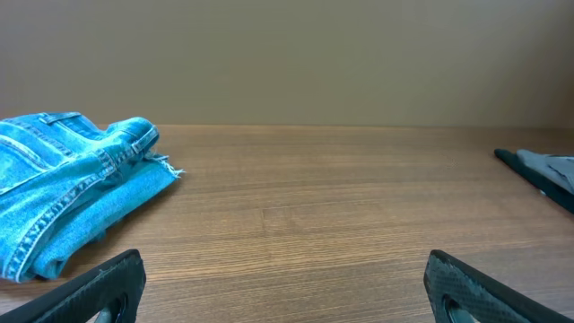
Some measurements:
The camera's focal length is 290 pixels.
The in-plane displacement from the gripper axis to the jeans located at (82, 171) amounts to 223 mm left and 75 mm down.
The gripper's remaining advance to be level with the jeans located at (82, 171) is 205 mm.
